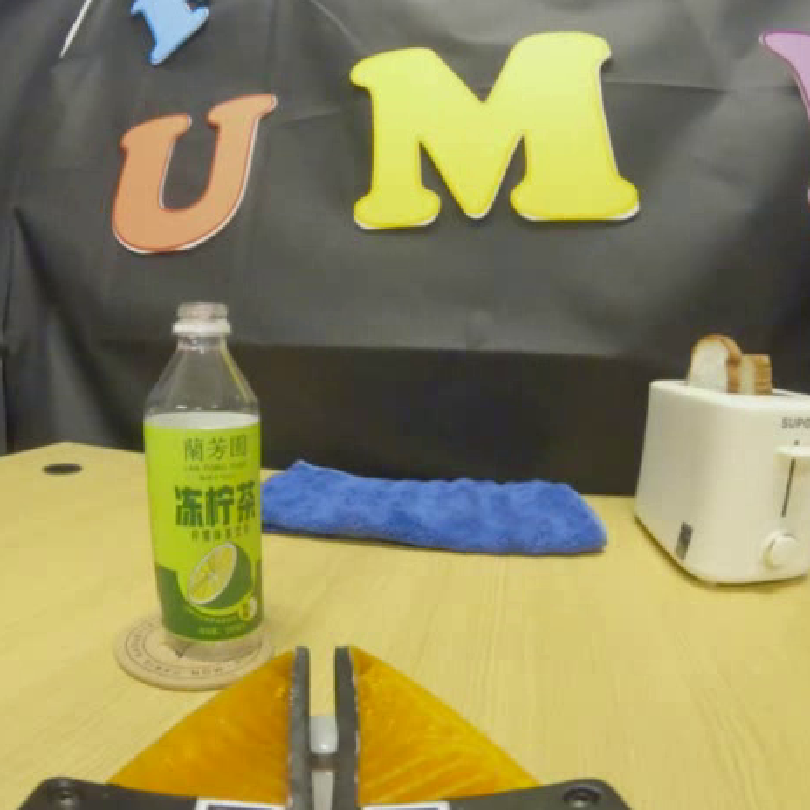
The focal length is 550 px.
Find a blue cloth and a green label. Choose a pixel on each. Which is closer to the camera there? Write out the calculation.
Blue cloth: at (515, 519), depth ≈ 48.1 cm
Green label: at (206, 522), depth ≈ 24.5 cm
Compare the depths: 24.5 < 48.1
Answer: green label
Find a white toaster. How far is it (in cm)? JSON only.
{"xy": [741, 449], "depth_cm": 31.6}
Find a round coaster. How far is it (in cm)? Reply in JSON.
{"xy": [152, 653], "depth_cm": 26.1}
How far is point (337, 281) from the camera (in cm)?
69.1
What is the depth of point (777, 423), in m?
0.297
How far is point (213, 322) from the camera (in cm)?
26.1
